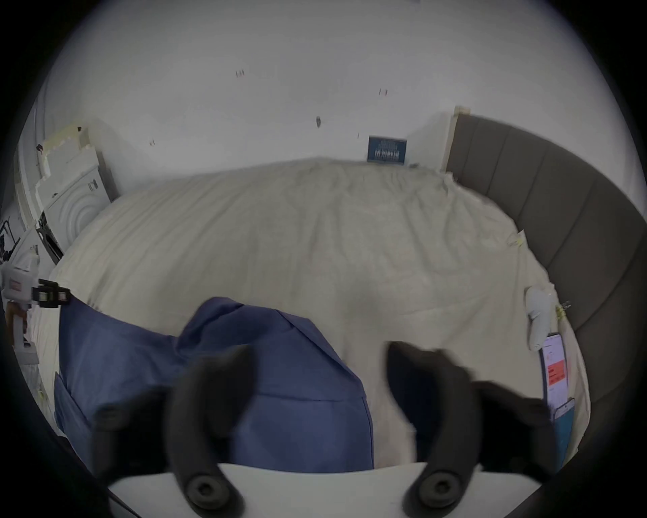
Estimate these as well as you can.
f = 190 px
<question>How far is point <234, 233> from me, looking through this camera in centimeters?</question>
<answer>36.2 centimetres</answer>
<question>What's the depth to point <227, 283> in centimeters?</question>
<answer>26.9 centimetres</answer>
<question>What's the distance to point <292, 96> from the camera position in centimeters?</question>
<answer>60.6 centimetres</answer>
<question>Which lies at the greater depth: point <338, 191> or point <465, 363>?</question>
<answer>Point <338, 191></answer>
<question>what depth is point <310, 275> at
In centimeters, please.</question>
<answer>27.9 centimetres</answer>
<question>Less than 100 centimetres from the camera: is that where point <436, 192> is? Write 1 for yes and 0 for no.</question>
<answer>1</answer>
<question>how far is it point <465, 363> to point <436, 192>
In centimeters, please.</question>
<answer>47.7 centimetres</answer>
